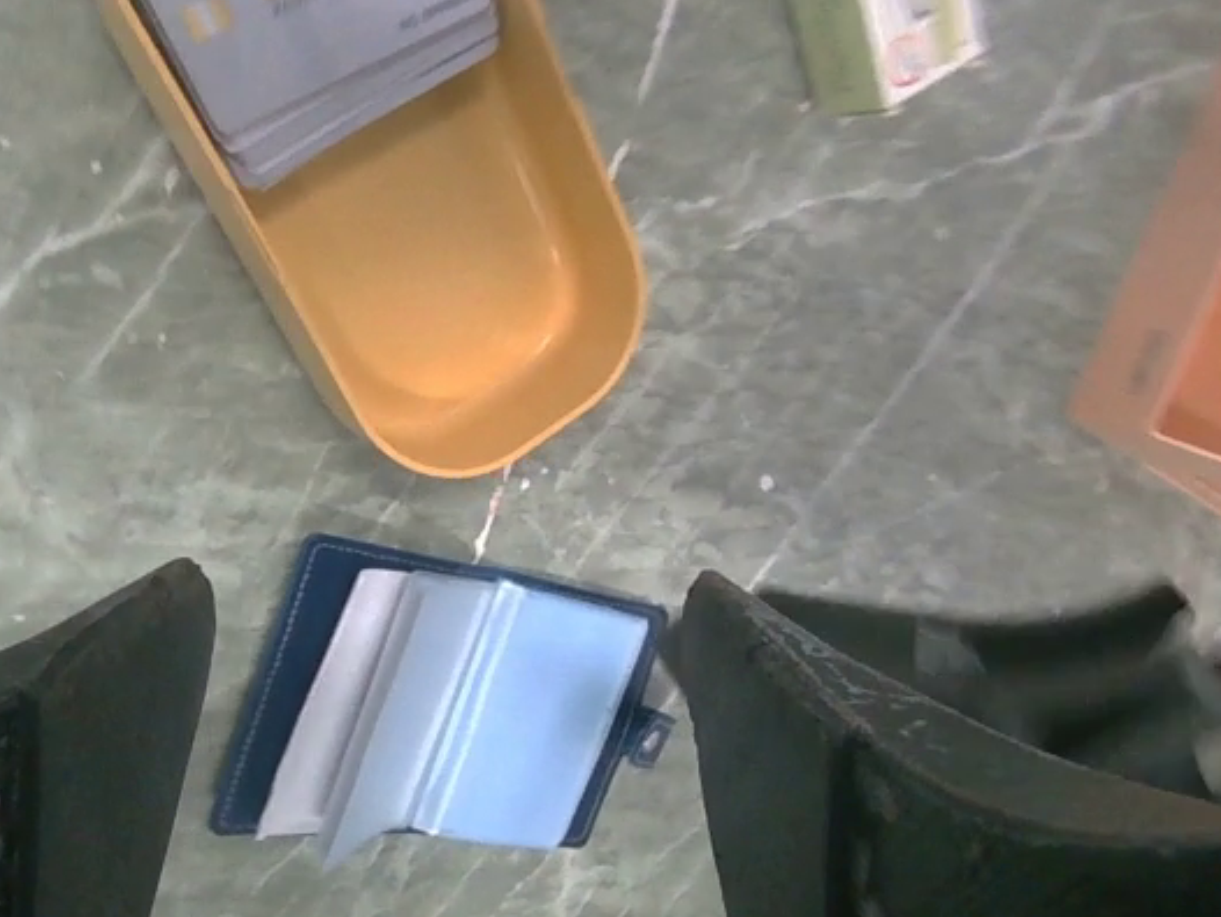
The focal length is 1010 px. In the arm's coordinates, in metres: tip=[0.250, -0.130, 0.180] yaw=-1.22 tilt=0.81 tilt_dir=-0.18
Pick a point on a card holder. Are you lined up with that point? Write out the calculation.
Card holder: pixel (335, 558)
Where the gripper would land if lowered straight down: (195, 408)
Error right in the picture ≈ 0.038 m
Error up in the picture ≈ -0.048 m
Picture right, in the arm's axes = (cos(yaw), sin(yaw)) = (cos(-1.22), sin(-1.22)) = (0.344, -0.939)
Picture up, in the arm's axes = (-sin(yaw), cos(yaw)) = (0.939, 0.344)
Move = error right × picture right + error up × picture up = 0.038 × (0.344, -0.939) + (-0.048) × (0.939, 0.344) = (-0.032, -0.052) m
Target = tip + move = (0.250, -0.130) + (-0.032, -0.052) = (0.218, -0.182) m
Length of the move = √((-0.032)² + (-0.052)²) = 0.061 m
Lined up (within 0.02 m)? 0.061 ≥ 0.02, so no
